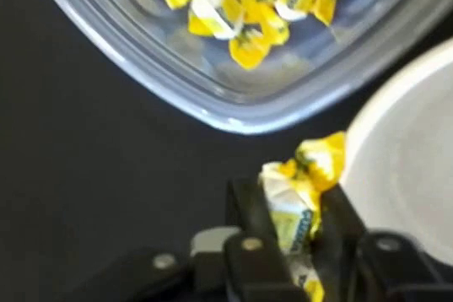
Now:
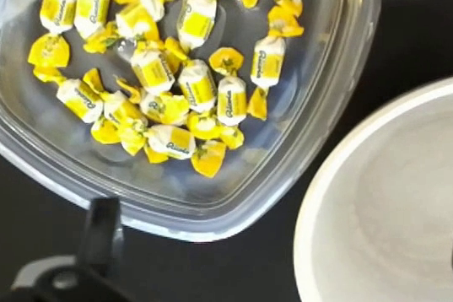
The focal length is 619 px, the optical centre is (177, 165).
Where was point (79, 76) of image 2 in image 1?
out of view
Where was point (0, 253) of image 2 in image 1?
out of view
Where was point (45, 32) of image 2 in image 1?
out of view
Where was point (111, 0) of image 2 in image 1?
out of view
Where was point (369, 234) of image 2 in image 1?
[405, 182]
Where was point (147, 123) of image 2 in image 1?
out of view
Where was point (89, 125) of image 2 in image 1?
out of view
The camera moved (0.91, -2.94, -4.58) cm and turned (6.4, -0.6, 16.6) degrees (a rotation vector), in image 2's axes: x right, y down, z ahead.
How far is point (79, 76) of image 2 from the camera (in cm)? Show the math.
In image 1: out of view, so can't triangulate
Estimated depth ≈ 33.5 cm
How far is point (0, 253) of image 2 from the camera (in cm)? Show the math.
In image 1: out of view, so can't triangulate
Estimated depth ≈ 38.4 cm
